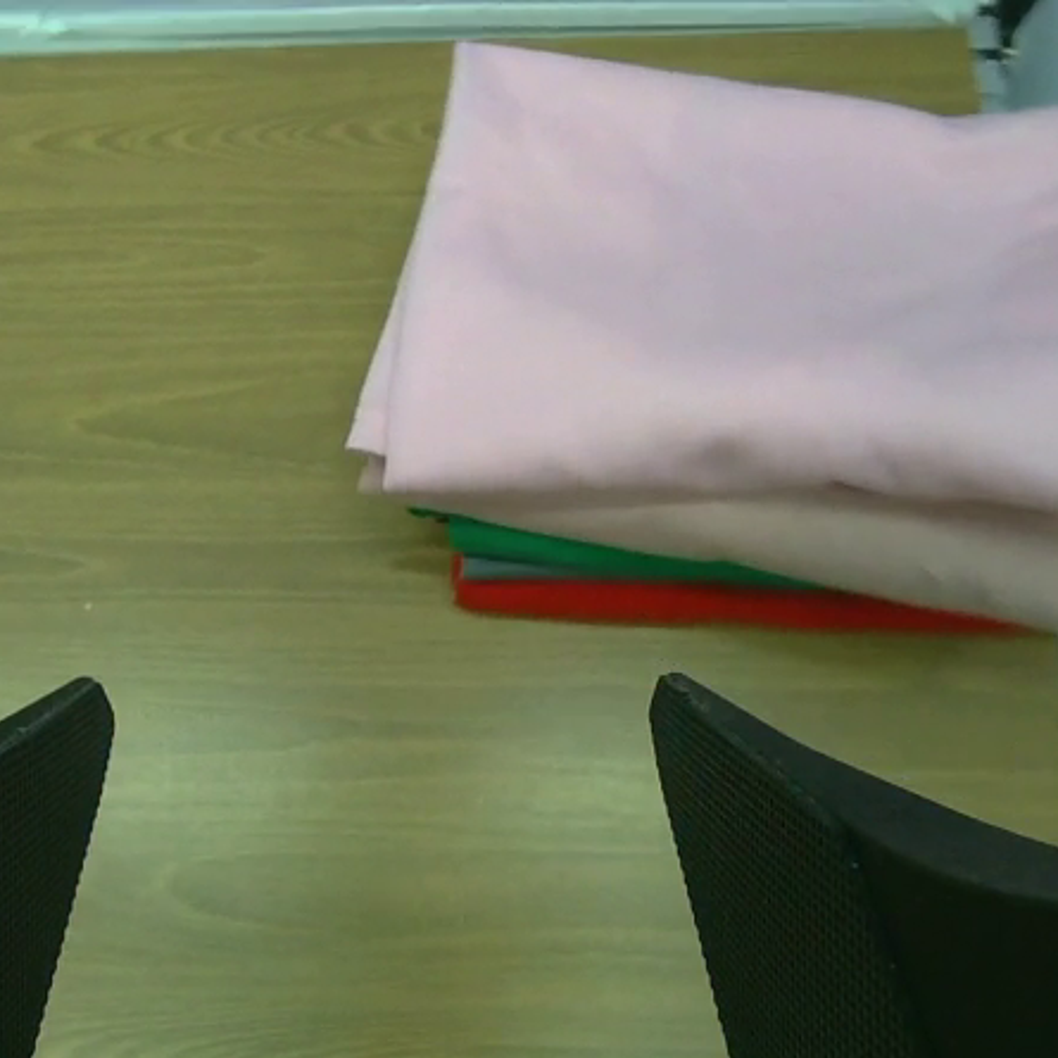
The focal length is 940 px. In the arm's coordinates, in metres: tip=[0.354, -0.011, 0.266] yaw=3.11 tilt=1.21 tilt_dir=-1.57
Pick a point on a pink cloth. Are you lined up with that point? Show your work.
Pink cloth: pixel (683, 286)
Going straight down, the gripper lands at: (458, 820)
Gap right in the image ≈ 0.092 m
Gap up in the image ≈ 0.174 m
Image right, in the arm's axes = (cos(yaw), sin(yaw)) = (cos(3.11), sin(3.11)) = (-1.000, 0.032)
Image up, in the arm's axes = (-sin(yaw), cos(yaw)) = (-0.032, -1.000)
Move = gap right × image right + gap up × image up = 0.092 × (-1.000, 0.032) + 0.174 × (-0.032, -1.000) = (-0.098, -0.171) m
Target = tip + move = (0.354, -0.011) + (-0.098, -0.171) = (0.256, -0.182) m
Length of the move = √((-0.098)² + (-0.171)²) = 0.197 m
Lined up (within 0.02 m)? 0.197 ≥ 0.02, so no
